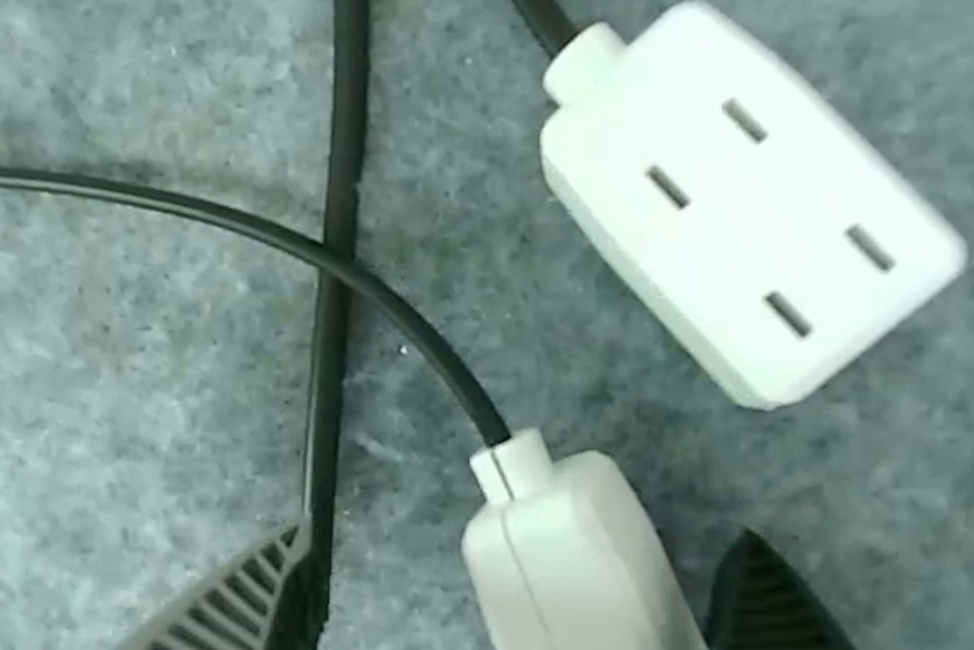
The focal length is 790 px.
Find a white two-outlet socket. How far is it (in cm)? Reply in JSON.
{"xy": [745, 200], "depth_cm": 9.8}
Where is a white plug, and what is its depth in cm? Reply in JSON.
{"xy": [570, 619], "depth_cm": 10.1}
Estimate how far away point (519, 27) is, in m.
0.120
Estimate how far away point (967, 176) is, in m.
0.113
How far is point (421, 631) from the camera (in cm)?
13.4
